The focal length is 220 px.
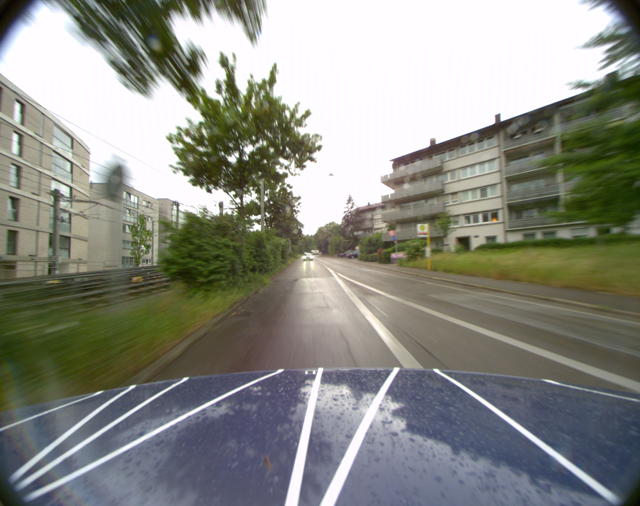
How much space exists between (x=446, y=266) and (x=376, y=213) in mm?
55119

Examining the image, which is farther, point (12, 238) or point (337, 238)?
point (337, 238)

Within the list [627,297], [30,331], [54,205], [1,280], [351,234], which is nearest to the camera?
[30,331]

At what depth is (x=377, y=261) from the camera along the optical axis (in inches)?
901

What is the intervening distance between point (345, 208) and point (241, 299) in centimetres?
6350

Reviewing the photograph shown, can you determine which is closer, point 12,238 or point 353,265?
point 353,265

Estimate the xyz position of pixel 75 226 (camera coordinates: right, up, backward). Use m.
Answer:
(-28.51, 3.33, -26.12)

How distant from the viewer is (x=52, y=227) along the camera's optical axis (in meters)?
22.8

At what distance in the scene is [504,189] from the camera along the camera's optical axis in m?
24.2

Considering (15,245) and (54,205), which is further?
(54,205)

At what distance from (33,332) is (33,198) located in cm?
3051

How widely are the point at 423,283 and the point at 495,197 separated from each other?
895 inches

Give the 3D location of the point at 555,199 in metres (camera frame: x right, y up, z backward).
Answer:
(23.44, 5.60, -22.44)

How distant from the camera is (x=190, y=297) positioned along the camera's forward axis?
6.07m

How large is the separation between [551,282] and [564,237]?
18.2 metres

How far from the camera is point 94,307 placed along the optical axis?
3.37 meters

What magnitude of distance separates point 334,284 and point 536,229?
25.3 metres

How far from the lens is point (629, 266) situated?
6735mm

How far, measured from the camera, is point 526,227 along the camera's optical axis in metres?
23.0

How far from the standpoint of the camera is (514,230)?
77.4 ft

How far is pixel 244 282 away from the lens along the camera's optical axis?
977cm

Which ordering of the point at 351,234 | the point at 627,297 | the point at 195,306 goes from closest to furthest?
the point at 195,306, the point at 627,297, the point at 351,234

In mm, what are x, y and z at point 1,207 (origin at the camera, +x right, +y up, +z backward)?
(-25809, 3873, -18129)
